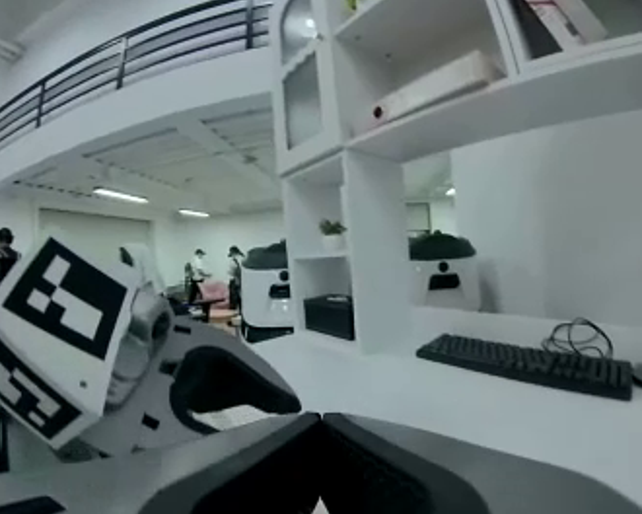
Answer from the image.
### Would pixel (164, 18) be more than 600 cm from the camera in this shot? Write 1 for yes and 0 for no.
0

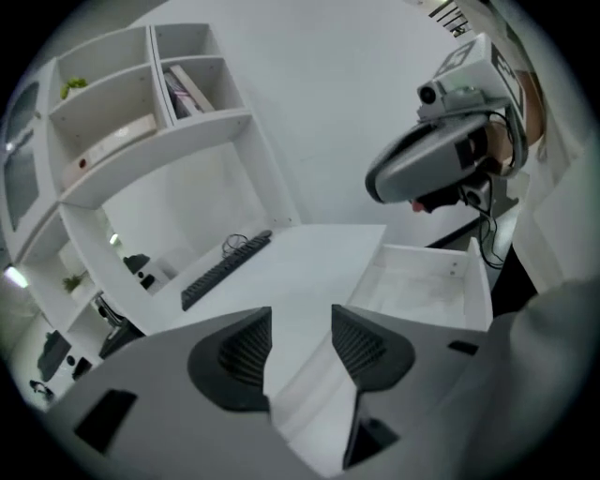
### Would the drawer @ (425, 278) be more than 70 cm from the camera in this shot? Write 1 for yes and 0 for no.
0

